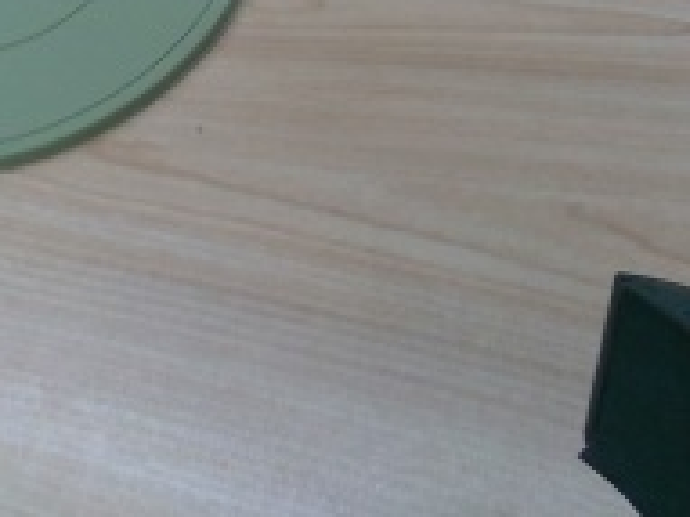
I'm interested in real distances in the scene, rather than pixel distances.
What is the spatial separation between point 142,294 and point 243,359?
29 millimetres

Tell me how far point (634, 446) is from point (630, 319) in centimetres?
1.4

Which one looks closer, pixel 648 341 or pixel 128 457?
pixel 648 341

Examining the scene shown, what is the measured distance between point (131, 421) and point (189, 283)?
0.034 m

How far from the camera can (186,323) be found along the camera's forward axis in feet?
0.570

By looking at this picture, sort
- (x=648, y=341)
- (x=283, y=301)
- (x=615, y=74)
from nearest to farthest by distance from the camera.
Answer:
(x=648, y=341) → (x=283, y=301) → (x=615, y=74)

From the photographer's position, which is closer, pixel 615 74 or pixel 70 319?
pixel 70 319

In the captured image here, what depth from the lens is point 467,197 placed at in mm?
188

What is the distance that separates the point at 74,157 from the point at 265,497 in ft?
0.329

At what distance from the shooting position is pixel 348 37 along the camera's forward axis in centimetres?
21.3

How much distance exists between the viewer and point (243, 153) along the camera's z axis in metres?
0.196

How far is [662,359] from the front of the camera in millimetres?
91

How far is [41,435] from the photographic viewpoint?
161 millimetres

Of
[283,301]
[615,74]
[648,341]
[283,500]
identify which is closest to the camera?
[648,341]

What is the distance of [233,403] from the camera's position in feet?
0.542

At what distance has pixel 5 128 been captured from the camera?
0.199m

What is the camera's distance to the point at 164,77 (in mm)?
206

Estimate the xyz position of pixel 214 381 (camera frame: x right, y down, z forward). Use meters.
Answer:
(-0.028, 0.026, 0.167)

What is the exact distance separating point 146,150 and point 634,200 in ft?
0.374

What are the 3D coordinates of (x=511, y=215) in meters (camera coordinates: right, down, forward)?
(0.036, -0.010, 0.186)

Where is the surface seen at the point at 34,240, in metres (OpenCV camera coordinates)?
(-0.077, -0.005, 0.185)

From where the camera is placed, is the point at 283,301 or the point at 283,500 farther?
the point at 283,301

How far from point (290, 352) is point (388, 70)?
3.17 inches
